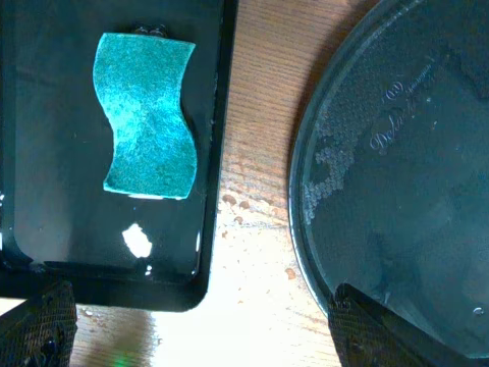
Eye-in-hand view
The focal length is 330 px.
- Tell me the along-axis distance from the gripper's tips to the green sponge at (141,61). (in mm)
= 172
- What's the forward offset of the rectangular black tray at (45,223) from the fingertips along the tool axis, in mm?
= 164
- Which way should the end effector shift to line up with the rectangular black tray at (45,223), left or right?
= left
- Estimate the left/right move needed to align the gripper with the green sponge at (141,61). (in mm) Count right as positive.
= -43
